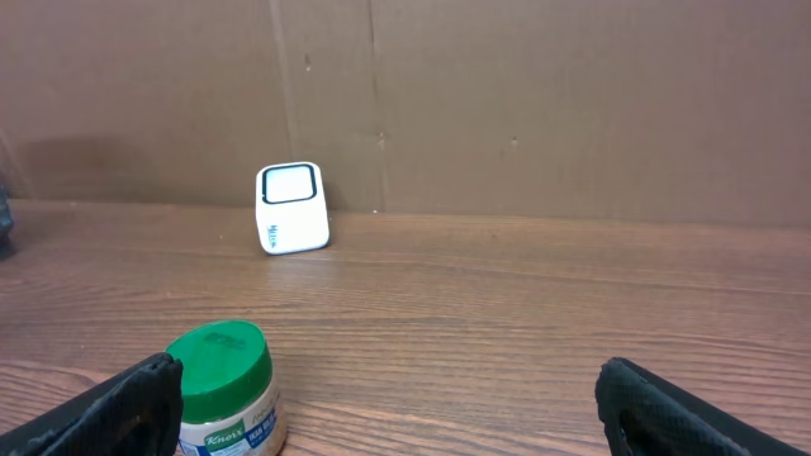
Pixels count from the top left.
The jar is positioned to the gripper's left.
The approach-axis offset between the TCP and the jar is 0.098 m.
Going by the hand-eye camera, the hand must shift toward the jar down.
